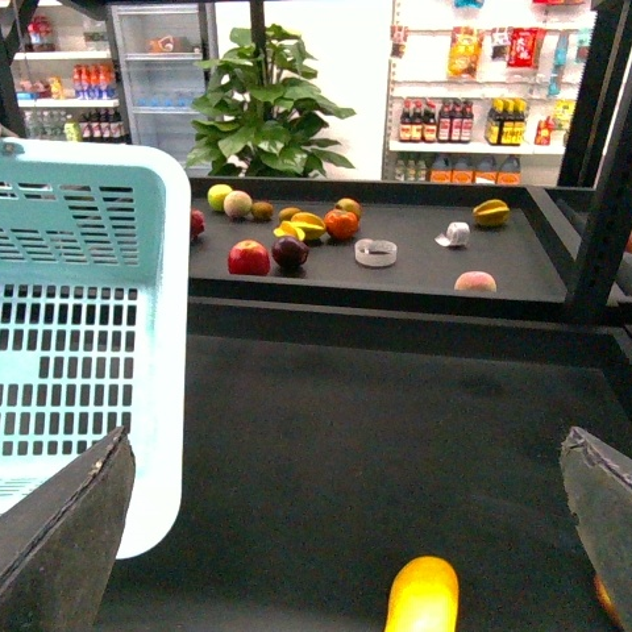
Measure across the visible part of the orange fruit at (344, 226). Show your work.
True size ≈ 8.6 cm
Opposite edges: (324, 221), (357, 230)
Apparent size = √((357 − 324)² + (230 − 221)²) = 34 px
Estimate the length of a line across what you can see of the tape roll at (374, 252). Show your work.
True size ≈ 9.6 cm
Opposite edges: (354, 253), (396, 253)
Apparent size = 396 − 354 = 42 px
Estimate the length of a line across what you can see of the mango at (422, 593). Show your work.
True size ≈ 6.5 cm
Opposite edges: (390, 593), (458, 593)
Apparent size = 458 − 390 = 68 px
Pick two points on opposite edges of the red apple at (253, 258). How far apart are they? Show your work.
True size ≈ 9.0 cm
Opposite edges: (228, 258), (270, 258)
Apparent size = 270 − 228 = 42 px
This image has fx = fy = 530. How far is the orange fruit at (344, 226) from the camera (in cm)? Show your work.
Distance = focal length × true size / apparent size = 530 × 8.6 / 34 = 134.1 cm
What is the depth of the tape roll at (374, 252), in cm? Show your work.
Distance = focal length × true size / apparent size = 530 × 9.6 / 42 = 121.1 cm
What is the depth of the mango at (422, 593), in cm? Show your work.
Distance = focal length × true size / apparent size = 530 × 6.5 / 68 = 50.7 cm
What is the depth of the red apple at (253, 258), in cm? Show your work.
Distance = focal length × true size / apparent size = 530 × 9.0 / 42 = 113.6 cm
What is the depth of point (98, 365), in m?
0.511
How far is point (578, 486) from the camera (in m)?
0.094
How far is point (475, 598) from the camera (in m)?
0.527
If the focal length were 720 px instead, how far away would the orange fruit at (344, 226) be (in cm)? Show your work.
Distance = focal length × true size / apparent size = 720 × 8.6 / 34 = 182.1 cm
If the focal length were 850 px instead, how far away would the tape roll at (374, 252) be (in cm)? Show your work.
Distance = focal length × true size / apparent size = 850 × 9.6 / 42 = 194.3 cm
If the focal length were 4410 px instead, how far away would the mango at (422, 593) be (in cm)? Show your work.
Distance = focal length × true size / apparent size = 4410 × 6.5 / 68 = 421.5 cm
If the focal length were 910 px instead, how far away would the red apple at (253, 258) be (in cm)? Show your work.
Distance = focal length × true size / apparent size = 910 × 9.0 / 42 = 195.0 cm
